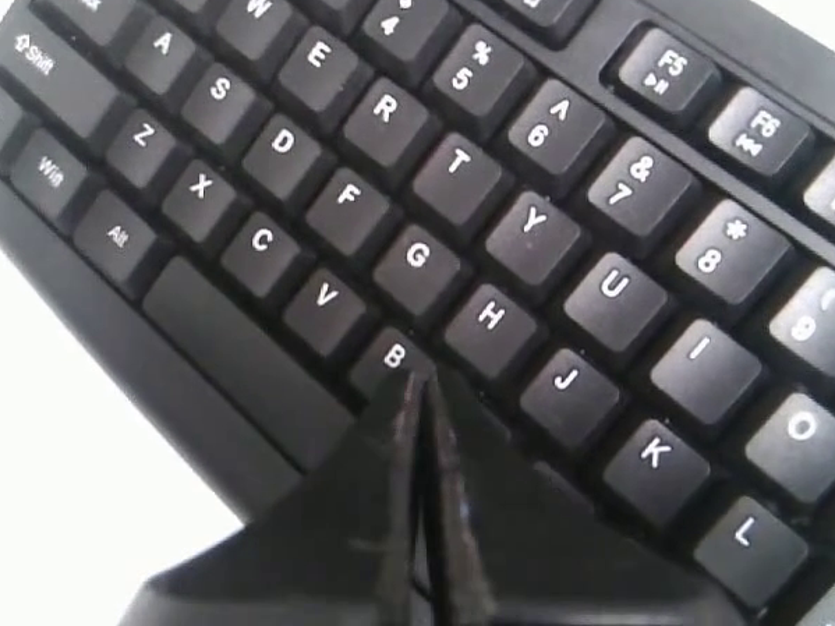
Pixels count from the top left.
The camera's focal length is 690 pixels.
> What distance is the keyboard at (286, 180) from the camera at? [centimeters] A rough figure will do. Number only.
15
> How far must I translate sideways so my jaws align with the keyboard? [centimeters] A rough figure will do.
left: 3
> In the wrist cam, what up/down offset separates the end effector's pointing axis from the keyboard? [centimeters] A rough figure will do.
up: 4
